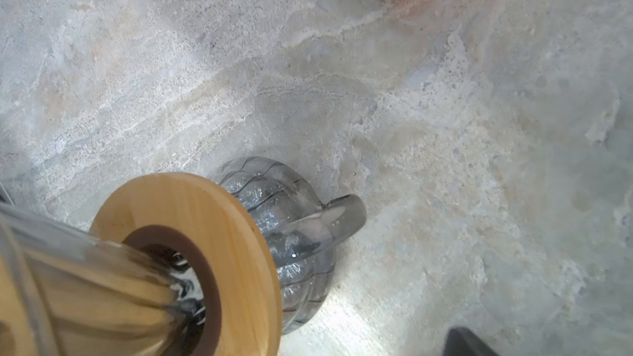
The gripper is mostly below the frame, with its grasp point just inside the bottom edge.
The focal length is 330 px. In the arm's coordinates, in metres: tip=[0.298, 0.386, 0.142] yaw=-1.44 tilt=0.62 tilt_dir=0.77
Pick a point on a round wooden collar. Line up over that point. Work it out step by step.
Round wooden collar: at (235, 270)
Going straight down, the gripper lands at: (364, 243)
Offset right in the image: about -0.029 m
Offset up in the image: about 0.011 m (as if seen from straight overhead; perspective puts the point's pixel below the landing spot)
Image right, in the arm's axes = (cos(yaw), sin(yaw)) = (cos(-1.44), sin(-1.44)) = (0.130, -0.991)
Image up, in the arm's axes = (-sin(yaw), cos(yaw)) = (0.991, 0.130)
Move = offset right * image right + offset up * image up = -0.029 * (0.130, -0.991) + 0.011 * (0.991, 0.130) = (0.007, 0.030) m
New position = tip + move = (0.298, 0.386) + (0.007, 0.030) = (0.305, 0.416) m
Distance to move = sqrt(0.007^2 + 0.030^2) = 0.031 m
Lined up already (within 0.02 m)? 0.031 >= 0.02, so no
